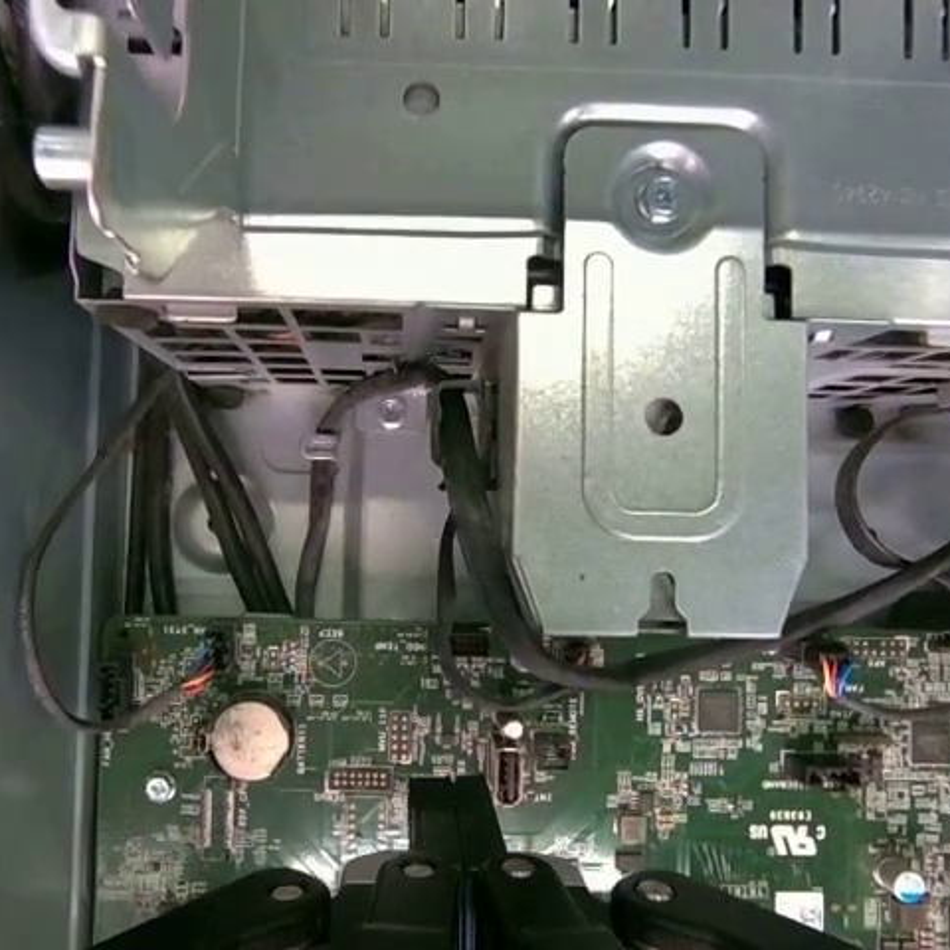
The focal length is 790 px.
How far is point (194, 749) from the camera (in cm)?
20.0
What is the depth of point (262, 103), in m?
0.127
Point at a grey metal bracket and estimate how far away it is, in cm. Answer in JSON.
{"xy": [654, 396], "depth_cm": 12.7}
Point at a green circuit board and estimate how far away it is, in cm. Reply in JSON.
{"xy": [711, 776], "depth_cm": 20.6}
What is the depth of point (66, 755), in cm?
19.0
